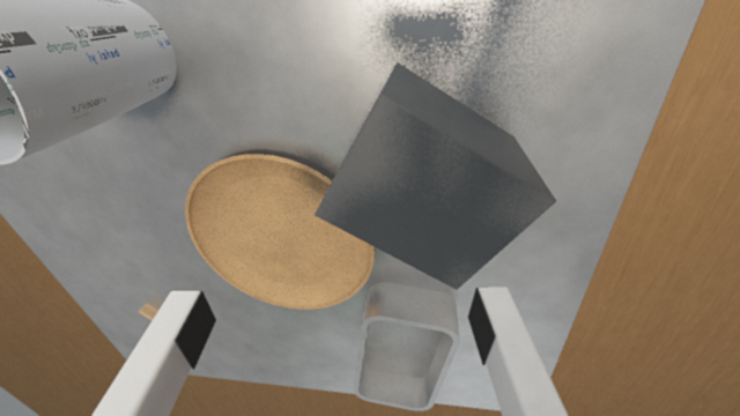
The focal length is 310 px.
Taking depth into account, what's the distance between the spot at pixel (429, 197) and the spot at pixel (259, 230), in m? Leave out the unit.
0.209
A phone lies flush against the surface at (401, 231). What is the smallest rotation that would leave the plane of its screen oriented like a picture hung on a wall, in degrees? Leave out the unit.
90
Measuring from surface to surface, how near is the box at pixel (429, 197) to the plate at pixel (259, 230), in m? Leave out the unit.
0.021
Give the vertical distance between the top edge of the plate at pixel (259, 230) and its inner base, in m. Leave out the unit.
0.012
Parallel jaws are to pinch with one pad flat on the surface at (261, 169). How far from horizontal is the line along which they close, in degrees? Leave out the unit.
72
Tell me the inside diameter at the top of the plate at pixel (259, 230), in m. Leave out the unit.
0.180
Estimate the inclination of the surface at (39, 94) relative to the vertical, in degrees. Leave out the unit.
1
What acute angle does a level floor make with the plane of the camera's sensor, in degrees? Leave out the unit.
34
